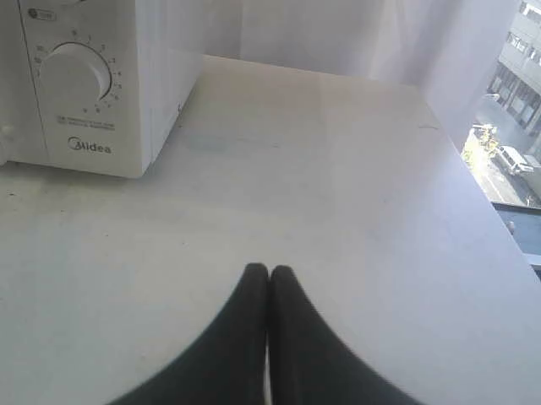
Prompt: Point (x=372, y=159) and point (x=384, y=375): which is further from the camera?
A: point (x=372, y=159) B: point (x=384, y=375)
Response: A

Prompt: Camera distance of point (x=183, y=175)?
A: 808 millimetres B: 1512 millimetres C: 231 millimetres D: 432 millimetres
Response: D

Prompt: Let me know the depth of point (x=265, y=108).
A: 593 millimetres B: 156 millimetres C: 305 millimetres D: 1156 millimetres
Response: A

